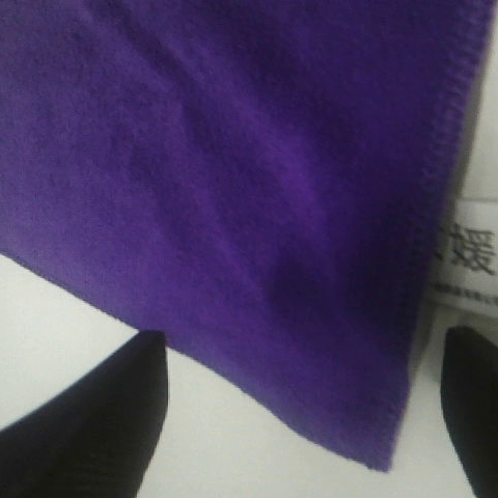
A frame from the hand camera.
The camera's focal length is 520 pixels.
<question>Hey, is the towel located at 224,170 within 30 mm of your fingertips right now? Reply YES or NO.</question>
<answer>NO</answer>
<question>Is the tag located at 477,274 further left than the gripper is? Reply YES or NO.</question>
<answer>NO</answer>
